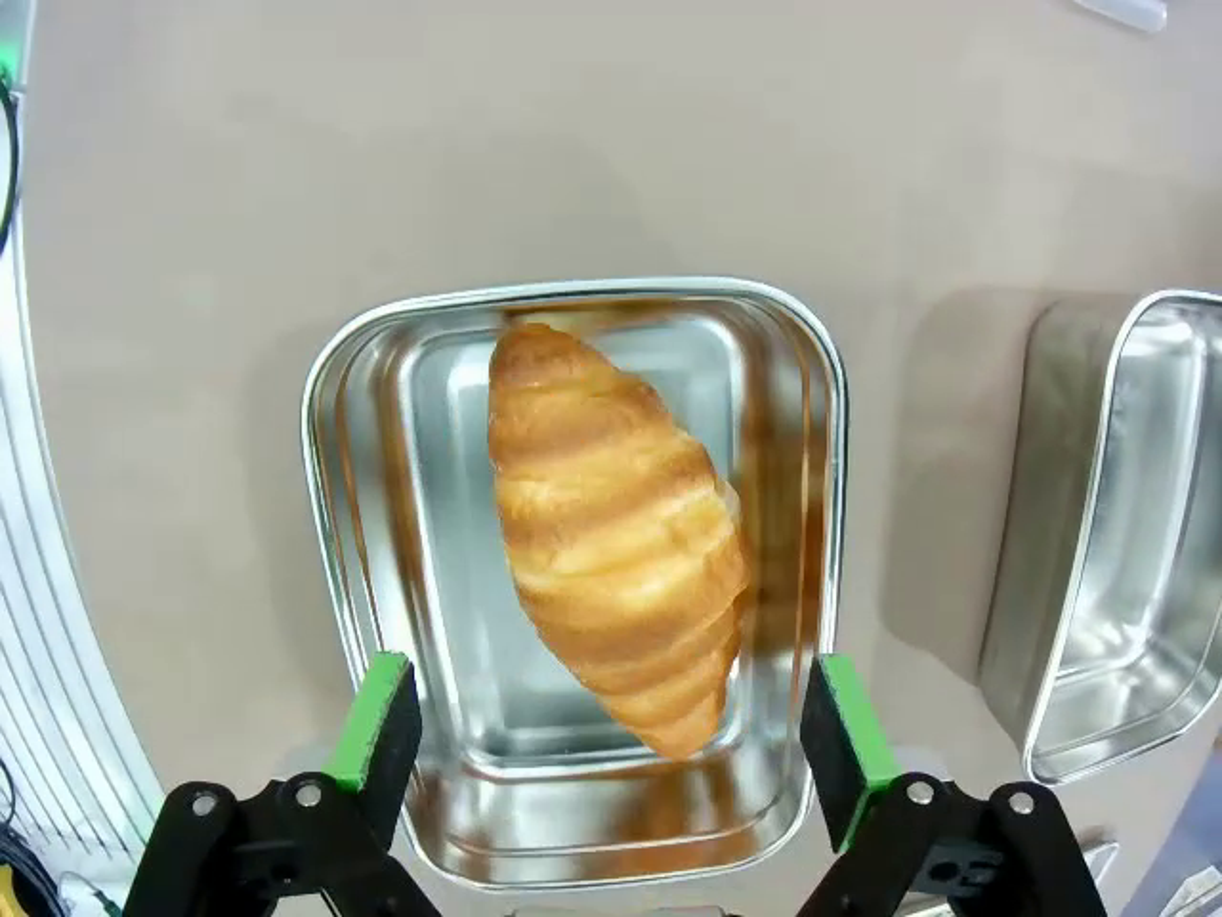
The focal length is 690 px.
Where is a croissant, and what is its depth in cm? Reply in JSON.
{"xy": [615, 537], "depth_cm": 17.2}
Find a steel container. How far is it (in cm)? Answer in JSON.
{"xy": [575, 291], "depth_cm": 14.7}
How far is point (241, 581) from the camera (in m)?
0.219
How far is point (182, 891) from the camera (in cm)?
6.6
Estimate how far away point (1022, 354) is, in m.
0.214
